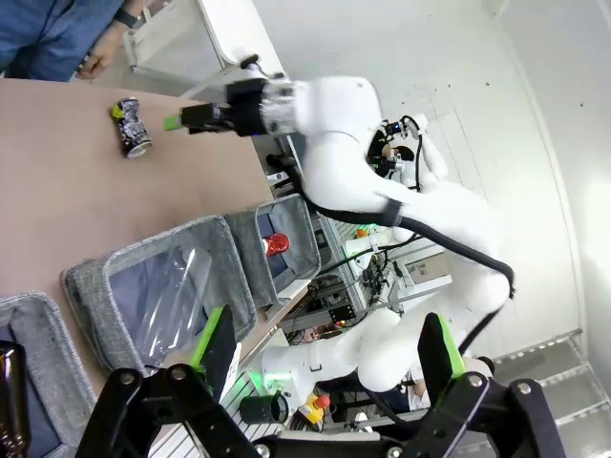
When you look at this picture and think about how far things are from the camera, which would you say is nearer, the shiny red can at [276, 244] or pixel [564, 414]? the shiny red can at [276, 244]
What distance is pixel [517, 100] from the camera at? 2.72 m
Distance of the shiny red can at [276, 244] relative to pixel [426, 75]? 2.85 m
